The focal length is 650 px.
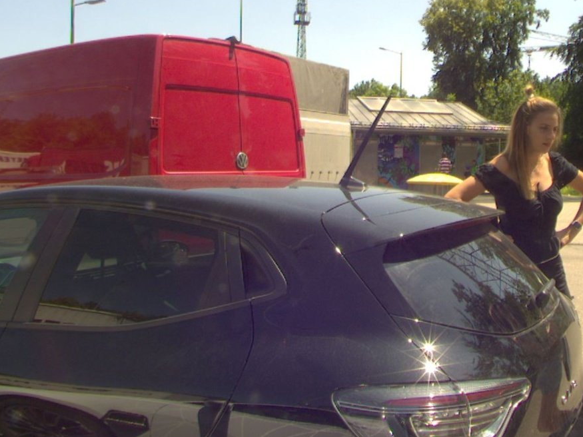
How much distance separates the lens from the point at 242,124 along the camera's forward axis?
5.58 metres

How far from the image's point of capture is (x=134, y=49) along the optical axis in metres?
5.15

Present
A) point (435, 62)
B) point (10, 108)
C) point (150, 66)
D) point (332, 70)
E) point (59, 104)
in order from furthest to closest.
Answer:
point (435, 62) → point (332, 70) → point (10, 108) → point (59, 104) → point (150, 66)

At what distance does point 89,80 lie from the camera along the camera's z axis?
5.47m

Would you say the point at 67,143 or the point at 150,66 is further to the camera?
the point at 67,143

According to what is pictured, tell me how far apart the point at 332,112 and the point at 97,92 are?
433 centimetres

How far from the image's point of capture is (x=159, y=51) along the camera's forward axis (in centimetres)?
504

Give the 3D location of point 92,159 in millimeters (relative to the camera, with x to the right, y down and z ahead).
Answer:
(-1573, -459, 5366)

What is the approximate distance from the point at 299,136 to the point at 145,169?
1713 mm

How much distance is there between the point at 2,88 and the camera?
646cm

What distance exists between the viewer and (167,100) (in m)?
5.07

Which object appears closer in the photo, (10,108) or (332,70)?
(10,108)

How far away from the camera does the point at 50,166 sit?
5.79 m

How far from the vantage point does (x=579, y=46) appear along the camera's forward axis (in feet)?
165

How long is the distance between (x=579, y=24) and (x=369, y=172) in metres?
34.8

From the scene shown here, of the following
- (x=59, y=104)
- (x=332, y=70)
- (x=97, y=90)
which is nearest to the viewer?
(x=97, y=90)

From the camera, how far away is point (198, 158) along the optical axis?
5256 mm

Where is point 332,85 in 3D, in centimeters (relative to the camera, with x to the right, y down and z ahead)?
(58, -181, 916)

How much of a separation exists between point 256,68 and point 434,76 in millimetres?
60170

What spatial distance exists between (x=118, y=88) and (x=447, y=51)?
5978 centimetres

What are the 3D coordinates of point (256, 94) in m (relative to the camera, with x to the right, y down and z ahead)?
(-0.30, -1.04, 5.73)

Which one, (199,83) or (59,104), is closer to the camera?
(199,83)

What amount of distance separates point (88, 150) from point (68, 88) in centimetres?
64
